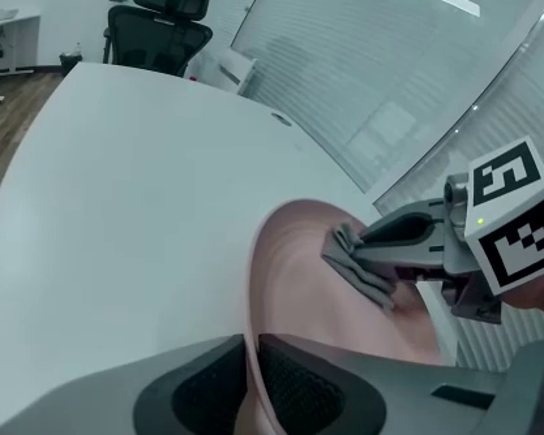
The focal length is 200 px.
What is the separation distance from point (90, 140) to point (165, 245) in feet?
0.451

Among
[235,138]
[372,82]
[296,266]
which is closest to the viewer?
[296,266]

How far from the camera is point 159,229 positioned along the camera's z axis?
0.412 feet

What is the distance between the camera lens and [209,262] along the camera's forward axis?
0.433 feet

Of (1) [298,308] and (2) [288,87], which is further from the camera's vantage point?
(2) [288,87]

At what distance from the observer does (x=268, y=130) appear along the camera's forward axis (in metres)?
0.403

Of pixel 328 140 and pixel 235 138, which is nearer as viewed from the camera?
pixel 235 138

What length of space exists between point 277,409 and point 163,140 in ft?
0.841

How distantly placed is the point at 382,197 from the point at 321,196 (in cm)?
24.0

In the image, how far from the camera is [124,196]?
0.411 feet

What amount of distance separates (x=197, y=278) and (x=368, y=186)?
0.490m

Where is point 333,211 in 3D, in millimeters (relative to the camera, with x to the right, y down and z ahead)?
(62, -7, 198)

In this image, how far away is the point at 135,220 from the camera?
11.8 centimetres

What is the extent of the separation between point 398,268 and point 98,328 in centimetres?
22.6

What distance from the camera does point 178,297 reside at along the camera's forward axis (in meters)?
0.103

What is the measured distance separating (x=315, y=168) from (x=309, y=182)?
8.4 cm

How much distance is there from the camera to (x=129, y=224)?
114mm

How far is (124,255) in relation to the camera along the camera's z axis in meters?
0.099

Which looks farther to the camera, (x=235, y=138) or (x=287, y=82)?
(x=287, y=82)

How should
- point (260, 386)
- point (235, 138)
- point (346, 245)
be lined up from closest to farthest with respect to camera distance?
point (260, 386), point (346, 245), point (235, 138)

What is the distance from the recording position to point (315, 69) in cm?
57.9

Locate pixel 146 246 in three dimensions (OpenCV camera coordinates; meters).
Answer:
(-0.081, 0.018, 0.112)

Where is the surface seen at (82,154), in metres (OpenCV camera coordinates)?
(-0.159, -0.060, 0.124)
